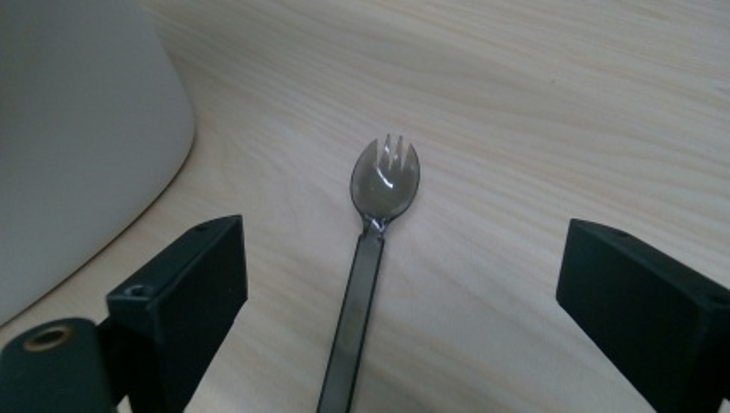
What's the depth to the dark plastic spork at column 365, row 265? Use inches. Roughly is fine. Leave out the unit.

6

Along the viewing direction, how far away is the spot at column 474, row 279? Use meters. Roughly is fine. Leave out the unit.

0.15

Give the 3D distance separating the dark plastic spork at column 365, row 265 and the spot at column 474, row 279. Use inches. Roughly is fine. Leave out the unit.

2

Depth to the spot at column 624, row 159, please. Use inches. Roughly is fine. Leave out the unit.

7

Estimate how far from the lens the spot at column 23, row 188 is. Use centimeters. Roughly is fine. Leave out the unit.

13

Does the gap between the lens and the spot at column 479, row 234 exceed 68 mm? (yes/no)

yes

